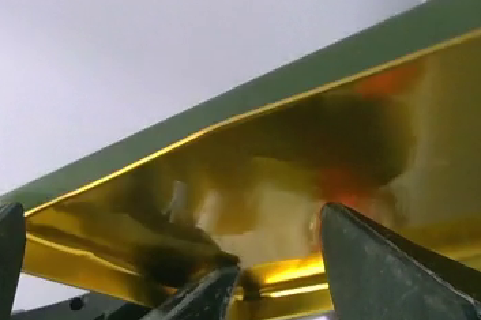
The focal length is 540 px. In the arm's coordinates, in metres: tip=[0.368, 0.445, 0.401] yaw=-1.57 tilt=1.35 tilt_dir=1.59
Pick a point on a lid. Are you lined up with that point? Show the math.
Lid: at (448, 121)
Where the gripper would land, going straight down: (475, 149)
Offset right in the image ≈ -0.004 m
Offset up in the image ≈ 0.011 m
Image right, in the arm's axes = (cos(yaw), sin(yaw)) = (cos(-1.57), sin(-1.57)) = (0.001, -1.000)
Image up, in the arm's axes = (-sin(yaw), cos(yaw)) = (1.000, 0.001)
Move = offset right × image right + offset up × image up = -0.004 × (0.001, -1.000) + 0.011 × (1.000, 0.001) = (0.011, 0.004) m
Target = tip + move = (0.368, 0.445) + (0.011, 0.004) = (0.379, 0.449) m
Length of the move = √(0.011² + 0.004²) = 0.012 m
Lined up (within 0.02 m)? 0.012 < 0.02, so yes
